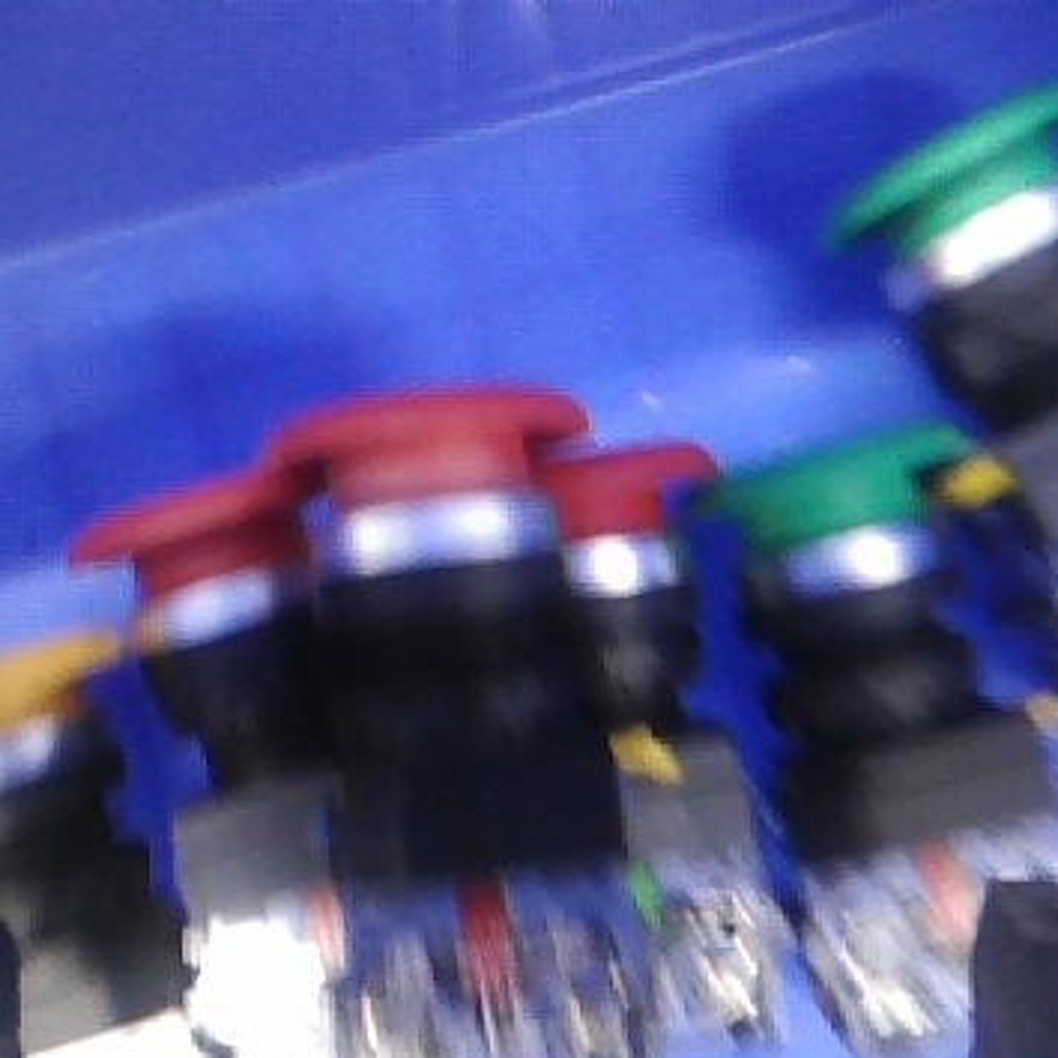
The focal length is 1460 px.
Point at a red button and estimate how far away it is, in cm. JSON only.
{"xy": [605, 491], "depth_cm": 18.1}
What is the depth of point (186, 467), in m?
0.211
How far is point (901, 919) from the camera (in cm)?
18.5
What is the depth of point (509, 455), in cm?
16.2
